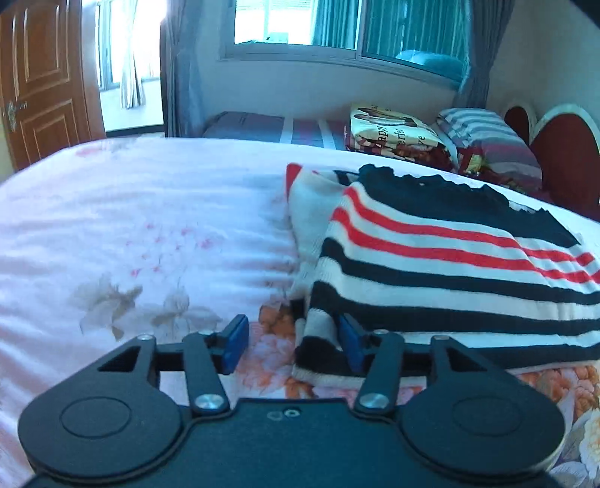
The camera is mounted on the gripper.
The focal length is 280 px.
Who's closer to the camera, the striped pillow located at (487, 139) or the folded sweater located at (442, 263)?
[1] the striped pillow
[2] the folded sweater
2
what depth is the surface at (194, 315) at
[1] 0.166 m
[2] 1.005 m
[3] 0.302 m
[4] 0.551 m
1
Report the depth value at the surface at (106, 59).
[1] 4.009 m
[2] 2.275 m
2
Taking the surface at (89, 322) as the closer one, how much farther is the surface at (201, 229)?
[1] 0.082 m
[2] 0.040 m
1
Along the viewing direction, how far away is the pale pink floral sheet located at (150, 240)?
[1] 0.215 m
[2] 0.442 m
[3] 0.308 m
1
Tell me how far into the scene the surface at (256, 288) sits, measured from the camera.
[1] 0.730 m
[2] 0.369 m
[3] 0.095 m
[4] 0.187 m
4
